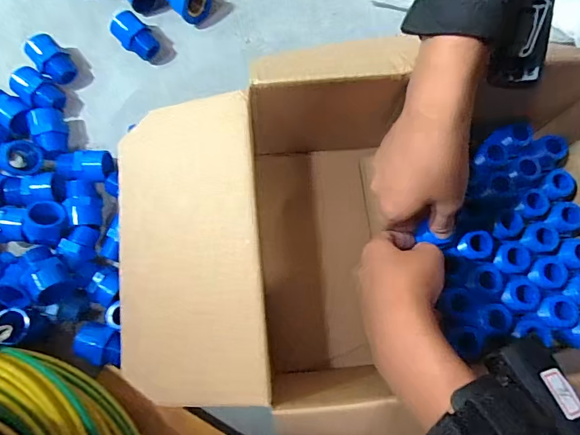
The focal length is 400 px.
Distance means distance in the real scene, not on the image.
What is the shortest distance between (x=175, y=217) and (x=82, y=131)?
8.09 inches

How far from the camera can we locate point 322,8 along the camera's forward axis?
466mm

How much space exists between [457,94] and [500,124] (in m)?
0.180

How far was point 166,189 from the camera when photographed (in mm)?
293

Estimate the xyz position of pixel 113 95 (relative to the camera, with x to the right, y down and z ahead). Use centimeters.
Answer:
(-18.8, -13.0, 43.1)

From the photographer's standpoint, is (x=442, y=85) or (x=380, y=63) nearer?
(x=442, y=85)

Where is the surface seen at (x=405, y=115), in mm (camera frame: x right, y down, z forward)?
(81, -71, 283)

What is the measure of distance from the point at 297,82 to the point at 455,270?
20.6cm

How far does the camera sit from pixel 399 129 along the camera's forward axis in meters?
0.289

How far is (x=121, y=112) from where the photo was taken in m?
0.423

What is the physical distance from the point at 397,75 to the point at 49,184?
324mm

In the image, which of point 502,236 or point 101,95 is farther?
point 101,95

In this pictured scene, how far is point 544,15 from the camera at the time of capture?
0.252 meters

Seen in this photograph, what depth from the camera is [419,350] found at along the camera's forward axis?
0.219 m

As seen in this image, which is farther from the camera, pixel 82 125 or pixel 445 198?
pixel 82 125

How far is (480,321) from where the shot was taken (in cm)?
33.6

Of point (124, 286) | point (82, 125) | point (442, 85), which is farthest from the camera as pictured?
point (82, 125)

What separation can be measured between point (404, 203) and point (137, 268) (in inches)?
7.84

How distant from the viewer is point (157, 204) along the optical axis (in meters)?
0.293

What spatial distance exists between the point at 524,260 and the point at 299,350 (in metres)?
0.210

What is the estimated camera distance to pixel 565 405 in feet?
0.691

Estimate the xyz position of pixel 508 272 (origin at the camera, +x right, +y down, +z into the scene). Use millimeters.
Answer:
(189, 48, 350)

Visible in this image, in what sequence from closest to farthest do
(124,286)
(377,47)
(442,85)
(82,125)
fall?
(442,85) < (124,286) < (377,47) < (82,125)
